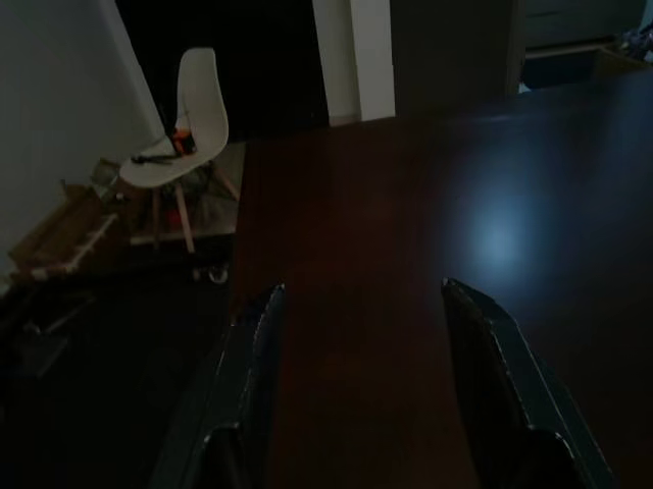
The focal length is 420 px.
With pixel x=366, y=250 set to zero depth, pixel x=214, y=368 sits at -29.4 centimetres.
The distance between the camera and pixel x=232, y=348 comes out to 8.0 centimetres.
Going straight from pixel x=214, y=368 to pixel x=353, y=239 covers 31.5 centimetres.
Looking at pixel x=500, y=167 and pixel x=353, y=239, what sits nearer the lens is pixel x=353, y=239.
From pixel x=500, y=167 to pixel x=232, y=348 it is 44.2 centimetres.
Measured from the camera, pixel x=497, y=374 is 7.7 centimetres away.
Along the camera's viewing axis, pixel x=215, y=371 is 7.6 centimetres out.
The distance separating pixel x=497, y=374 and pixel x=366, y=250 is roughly 29.4 centimetres.
